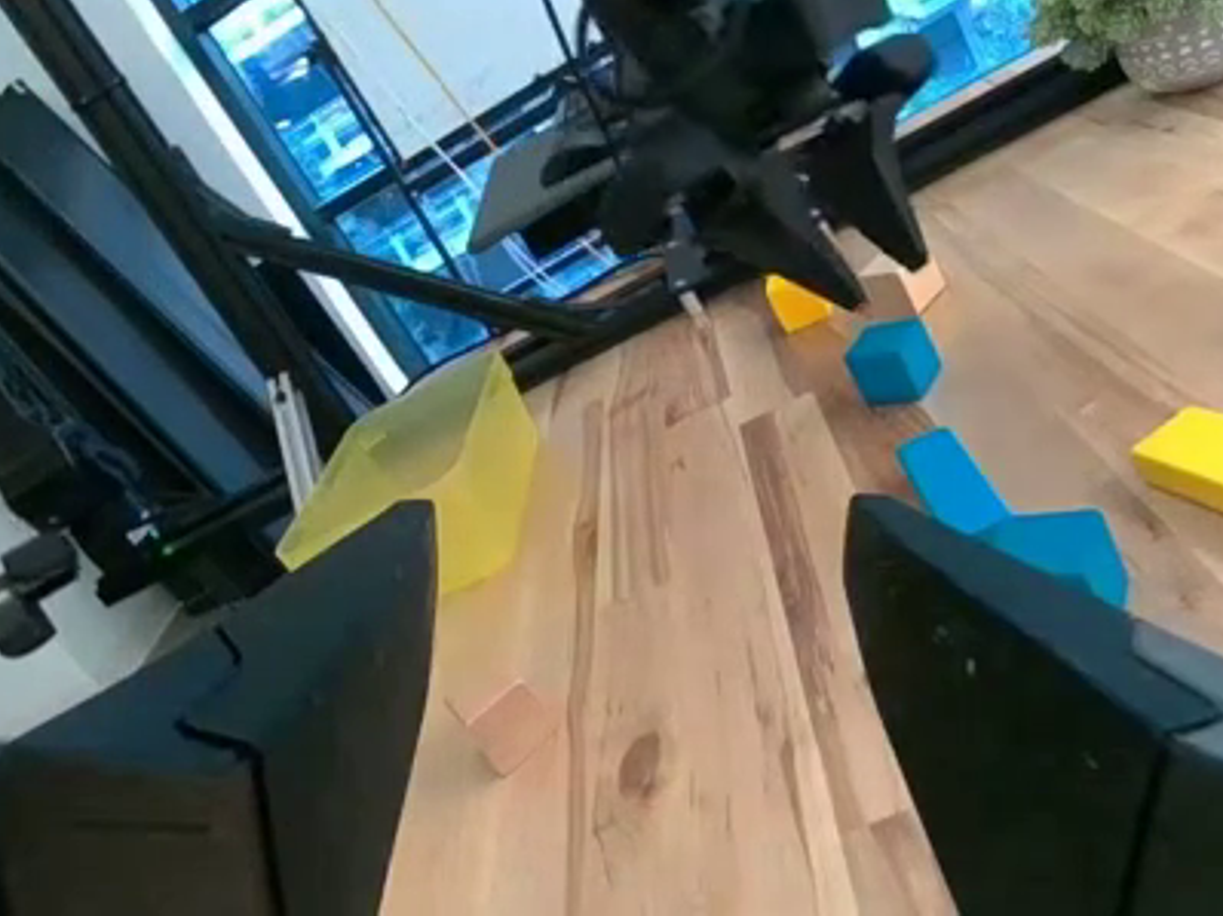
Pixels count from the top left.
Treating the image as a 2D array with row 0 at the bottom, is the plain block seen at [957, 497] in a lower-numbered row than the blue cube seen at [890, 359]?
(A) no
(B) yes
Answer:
(B) yes
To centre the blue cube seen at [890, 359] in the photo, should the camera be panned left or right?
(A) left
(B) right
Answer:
(B) right
